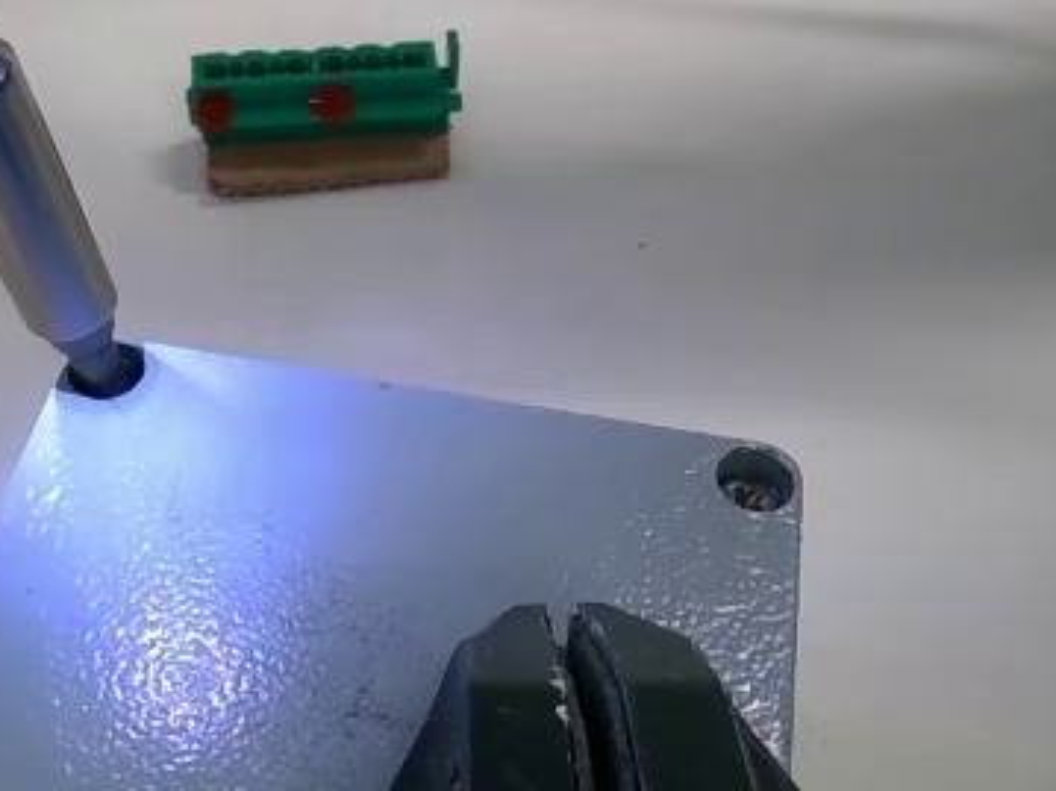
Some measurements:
Move the green terminal block @ (336, 116), not the camera: which way, horizontally, gets it centred in the image? Answer in JSON. Answer: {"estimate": "right"}
is the green terminal block @ (336, 116) too wide for a gripper opening of 2 in? Answer in JSON. Answer: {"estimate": false}
